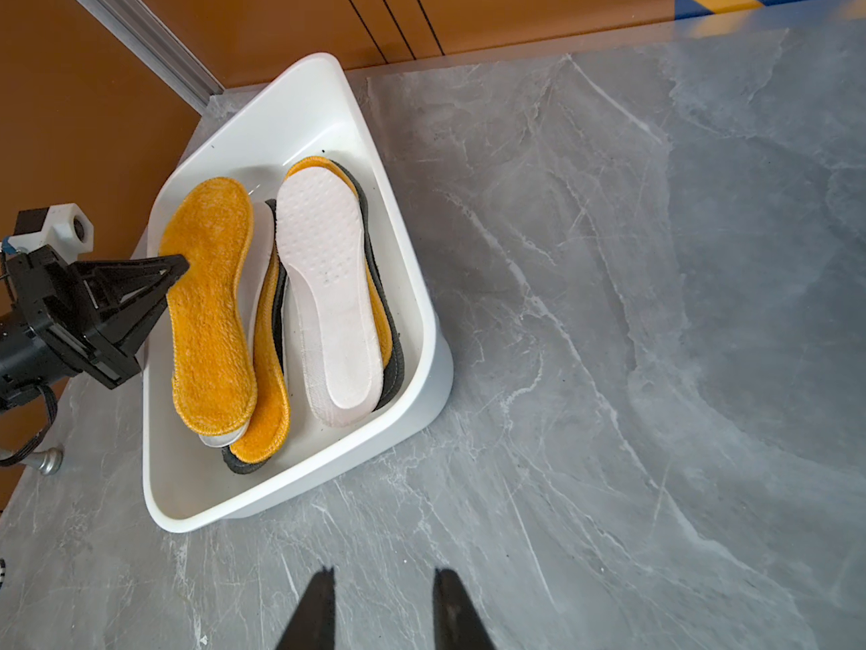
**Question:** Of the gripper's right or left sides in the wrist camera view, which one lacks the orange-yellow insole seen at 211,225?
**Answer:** right

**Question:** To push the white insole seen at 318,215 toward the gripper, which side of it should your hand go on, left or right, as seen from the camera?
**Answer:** left

